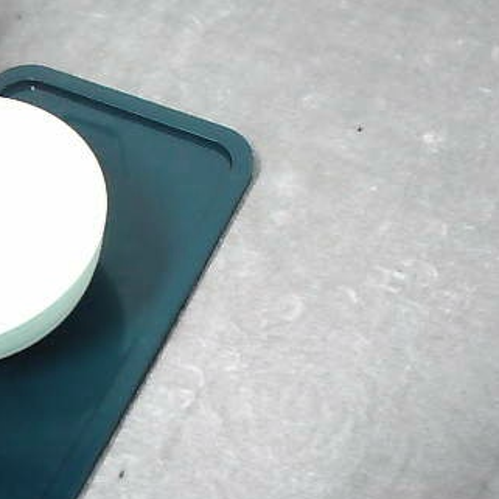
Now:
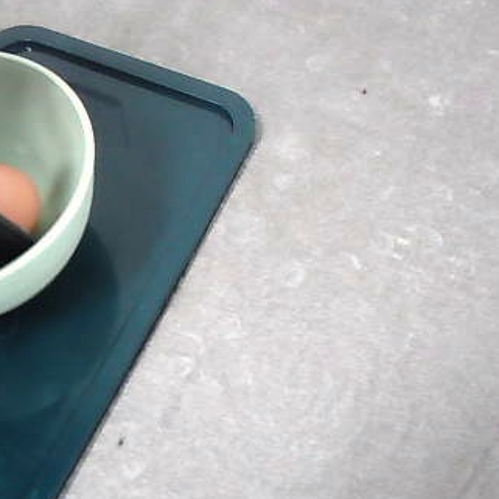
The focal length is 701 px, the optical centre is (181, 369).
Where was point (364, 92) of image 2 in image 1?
[360, 129]
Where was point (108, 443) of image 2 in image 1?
[108, 476]
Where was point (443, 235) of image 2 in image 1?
[439, 269]
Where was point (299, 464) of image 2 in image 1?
[298, 496]
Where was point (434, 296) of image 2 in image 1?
[430, 329]
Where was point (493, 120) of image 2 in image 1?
[486, 157]
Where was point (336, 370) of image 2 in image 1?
[334, 403]
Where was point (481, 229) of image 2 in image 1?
[475, 263]
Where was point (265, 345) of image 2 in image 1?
[264, 378]
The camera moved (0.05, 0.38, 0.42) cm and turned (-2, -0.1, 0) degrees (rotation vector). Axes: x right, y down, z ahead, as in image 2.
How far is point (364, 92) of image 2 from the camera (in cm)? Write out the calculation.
Match in image 1: (360, 129)
Lens distortion: small
Corrected for the turn = (360, 129) rotated by (2, 0.1, 0) degrees = (364, 101)
Shift in y = 101 - 92 = 9 px, too small to triangulate
Depth ≈ 39.3 cm
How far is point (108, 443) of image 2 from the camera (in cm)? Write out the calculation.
Match in image 1: (108, 476)
Lens distortion: small
Corrected for the turn = (108, 476) rotated by (2, 0.1, 0) degrees = (110, 451)
Shift in y = 451 - 443 = 8 px, too small to triangulate
Depth ≈ 30.8 cm
